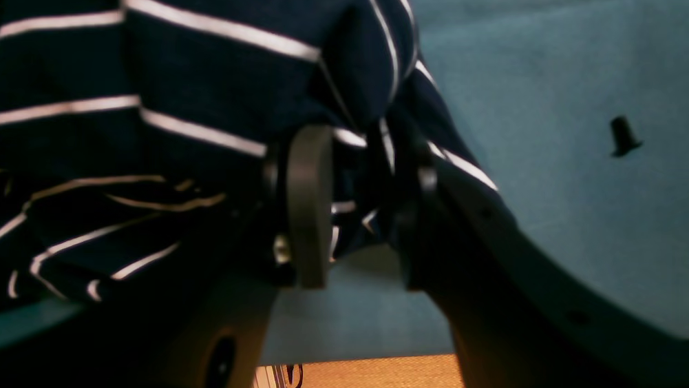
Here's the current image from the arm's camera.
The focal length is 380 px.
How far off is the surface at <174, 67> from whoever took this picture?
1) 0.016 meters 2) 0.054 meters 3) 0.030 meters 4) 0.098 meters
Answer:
4
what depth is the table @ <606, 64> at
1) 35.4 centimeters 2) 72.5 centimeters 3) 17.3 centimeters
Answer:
3
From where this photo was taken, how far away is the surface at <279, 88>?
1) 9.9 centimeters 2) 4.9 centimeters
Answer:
1
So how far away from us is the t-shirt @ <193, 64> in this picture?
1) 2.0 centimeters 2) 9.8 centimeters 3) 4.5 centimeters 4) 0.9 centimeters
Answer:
2
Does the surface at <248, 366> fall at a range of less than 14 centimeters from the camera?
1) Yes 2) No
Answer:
1
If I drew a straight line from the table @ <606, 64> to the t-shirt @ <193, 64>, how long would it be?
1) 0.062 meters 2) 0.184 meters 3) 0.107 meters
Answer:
2
